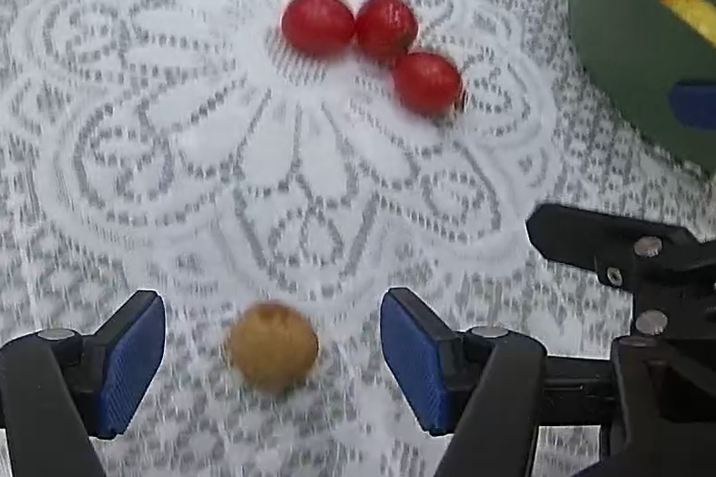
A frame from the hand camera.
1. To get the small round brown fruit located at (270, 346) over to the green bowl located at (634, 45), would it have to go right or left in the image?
Right.
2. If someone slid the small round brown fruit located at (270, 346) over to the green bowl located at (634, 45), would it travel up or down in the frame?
Up.
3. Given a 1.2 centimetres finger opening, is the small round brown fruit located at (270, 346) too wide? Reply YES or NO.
YES.
